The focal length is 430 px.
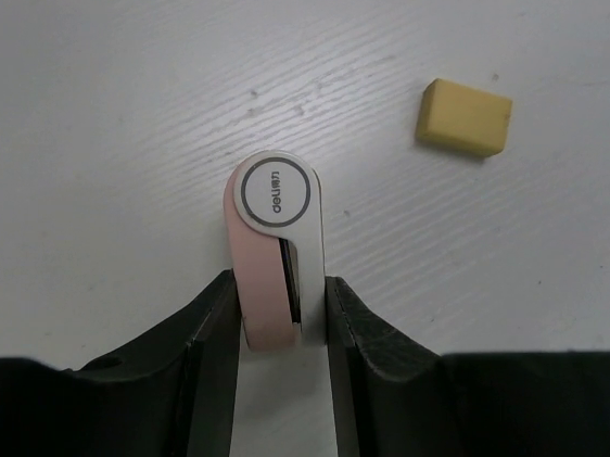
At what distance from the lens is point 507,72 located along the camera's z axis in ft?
0.589

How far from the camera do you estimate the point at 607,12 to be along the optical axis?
18.8 centimetres

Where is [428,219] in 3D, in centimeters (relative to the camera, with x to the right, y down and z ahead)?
(4.9, -0.3, 17.0)

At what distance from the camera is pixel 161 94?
160mm

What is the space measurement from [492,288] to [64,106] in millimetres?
179

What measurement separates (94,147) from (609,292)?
8.50 inches

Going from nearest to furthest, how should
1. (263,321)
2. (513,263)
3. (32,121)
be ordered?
1. (263,321)
2. (32,121)
3. (513,263)

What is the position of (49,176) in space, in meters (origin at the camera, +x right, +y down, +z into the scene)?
(-0.093, -0.019, 0.153)

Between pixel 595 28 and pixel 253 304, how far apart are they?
0.189 meters

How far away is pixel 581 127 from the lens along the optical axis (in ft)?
0.599

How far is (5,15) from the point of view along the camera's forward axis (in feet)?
0.507

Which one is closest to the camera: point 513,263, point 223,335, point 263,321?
point 223,335

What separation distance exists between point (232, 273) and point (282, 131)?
0.059 metres

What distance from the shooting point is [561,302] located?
6.93 inches

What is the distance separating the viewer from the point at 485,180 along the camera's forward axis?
175 mm

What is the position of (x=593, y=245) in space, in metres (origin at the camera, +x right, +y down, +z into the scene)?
(0.123, 0.007, 0.180)

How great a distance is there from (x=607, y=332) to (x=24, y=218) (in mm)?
235

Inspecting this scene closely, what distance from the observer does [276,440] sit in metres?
0.157

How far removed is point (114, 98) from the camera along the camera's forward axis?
0.517ft

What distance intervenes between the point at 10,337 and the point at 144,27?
123mm

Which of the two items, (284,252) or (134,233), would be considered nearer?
(284,252)

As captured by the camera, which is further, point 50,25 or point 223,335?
point 50,25

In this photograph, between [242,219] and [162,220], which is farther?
[162,220]
